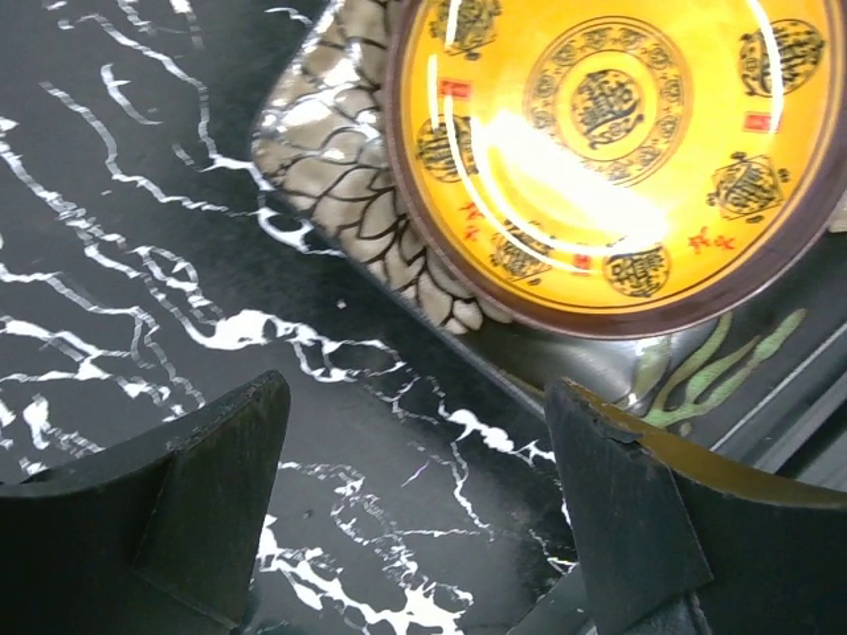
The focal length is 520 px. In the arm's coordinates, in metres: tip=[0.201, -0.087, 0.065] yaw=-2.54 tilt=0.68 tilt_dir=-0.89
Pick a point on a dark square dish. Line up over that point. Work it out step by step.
Dark square dish: pixel (344, 172)
Where the gripper would land: (429, 344)
Error right in the picture: about -0.028 m
Error up in the picture: about 0.064 m
Picture right, in the arm's axes = (cos(yaw), sin(yaw)) = (cos(-2.54), sin(-2.54)) = (-0.824, -0.566)
Picture up, in the arm's axes = (-sin(yaw), cos(yaw)) = (0.566, -0.824)
Move = error right * picture right + error up * picture up = -0.028 * (-0.824, -0.566) + 0.064 * (0.566, -0.824) = (0.059, -0.037) m
Goal = tip + move = (0.201, -0.087) + (0.059, -0.037) = (0.260, -0.124) m
Distance to move = sqrt(0.059^2 + (-0.037)^2) = 0.070 m
Lined up before the move (within 0.02 m)? 0.070 >= 0.02, so no
